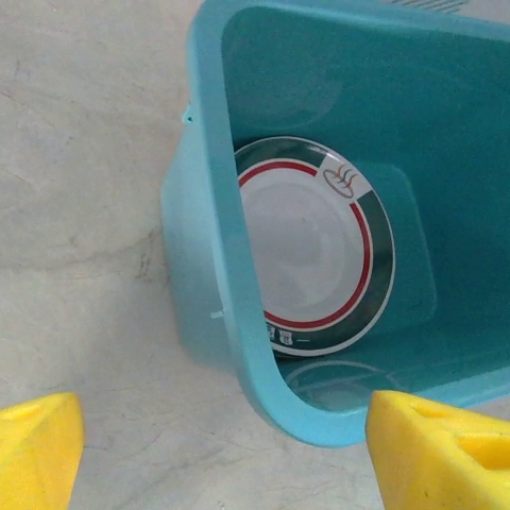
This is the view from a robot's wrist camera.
Right now, the plastic bin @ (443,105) is 15 in from the gripper tips.
In this image, the plate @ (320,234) sits on the gripper's right.
For the fingertips to be even with the plate, the arm must advance 11 in.
